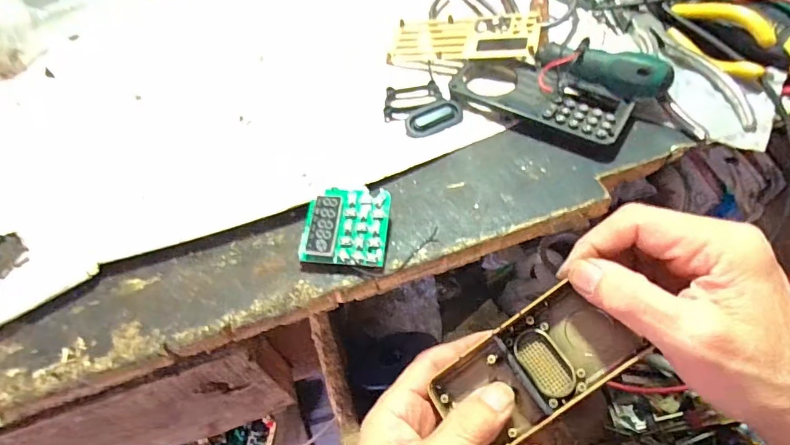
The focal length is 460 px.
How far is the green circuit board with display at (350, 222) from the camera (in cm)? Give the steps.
Opposite edges: (303, 228), (389, 228)
Actual span ~ 4.6 cm
Span in the image = 389 - 303 = 86 px
Distance = focal length * actual span / span in the image = 460 * 4.6 / 86 = 24.6 cm
